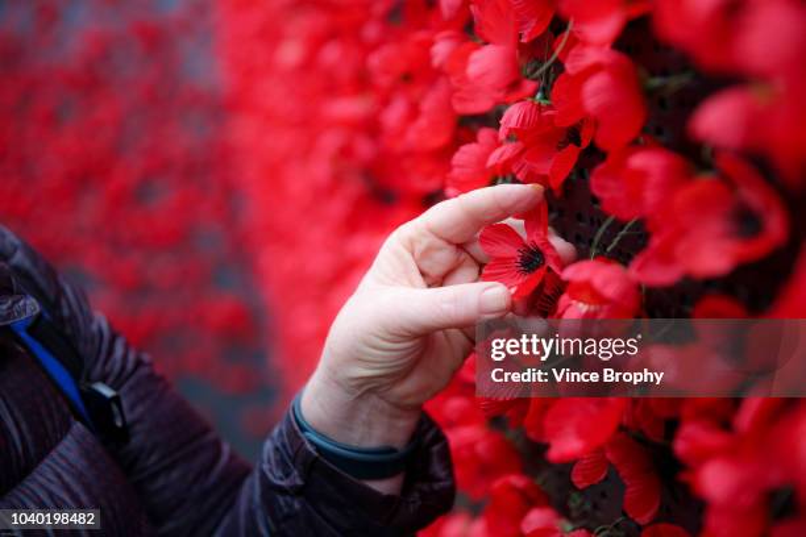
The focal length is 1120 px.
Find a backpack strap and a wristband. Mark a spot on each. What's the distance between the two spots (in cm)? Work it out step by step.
Backpack strap: at (71, 377), depth ≈ 70.2 cm
Wristband: at (352, 454), depth ≈ 64.5 cm
Gap across the image ≈ 18.2 cm
Depth gap = 70.2 - 64.5 = 5.7 cm
Total distance = √(gap across the image² + depth gap²) = √(18.2² + 5.7²) = 19.1 cm
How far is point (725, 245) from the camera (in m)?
0.448
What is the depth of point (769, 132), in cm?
41.9
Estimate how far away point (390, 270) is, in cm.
61.4
